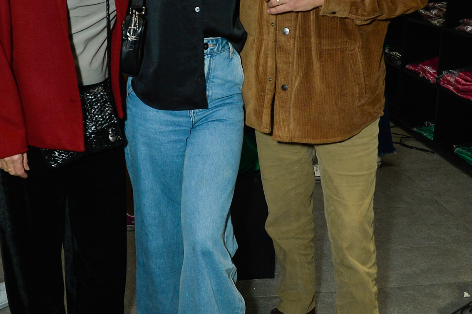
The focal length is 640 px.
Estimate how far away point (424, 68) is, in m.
4.758
